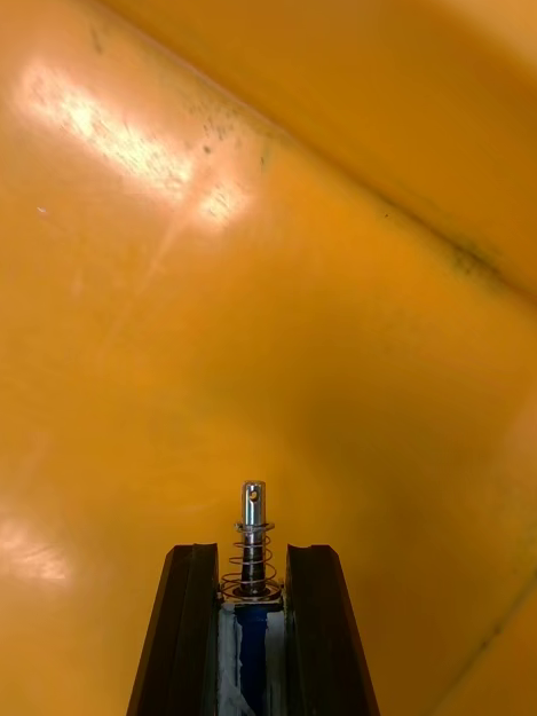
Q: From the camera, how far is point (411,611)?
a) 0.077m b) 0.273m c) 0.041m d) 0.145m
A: d
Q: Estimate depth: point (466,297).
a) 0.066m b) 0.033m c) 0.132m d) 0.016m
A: c
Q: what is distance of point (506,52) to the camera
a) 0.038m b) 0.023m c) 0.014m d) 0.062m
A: d
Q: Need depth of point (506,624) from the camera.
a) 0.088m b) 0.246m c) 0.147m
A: c
